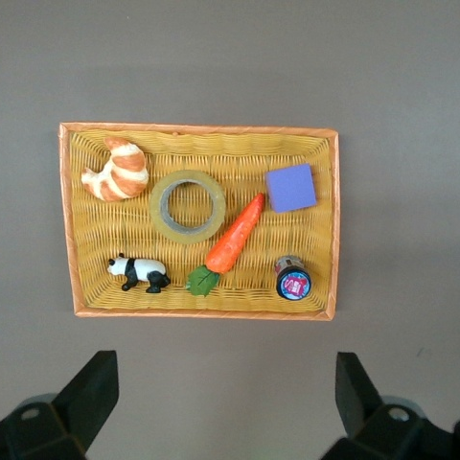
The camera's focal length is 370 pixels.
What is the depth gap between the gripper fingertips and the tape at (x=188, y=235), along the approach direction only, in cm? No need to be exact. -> 39
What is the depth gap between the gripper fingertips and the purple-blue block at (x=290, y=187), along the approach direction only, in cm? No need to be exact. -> 38
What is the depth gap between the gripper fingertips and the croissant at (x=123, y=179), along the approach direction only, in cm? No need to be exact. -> 38
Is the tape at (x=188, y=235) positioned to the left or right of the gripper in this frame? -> left
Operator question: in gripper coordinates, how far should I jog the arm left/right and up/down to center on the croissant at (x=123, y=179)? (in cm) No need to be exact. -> left: 18, up: 11
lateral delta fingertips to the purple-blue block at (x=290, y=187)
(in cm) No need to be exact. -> right: 7
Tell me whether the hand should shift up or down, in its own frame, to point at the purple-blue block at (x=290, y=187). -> up
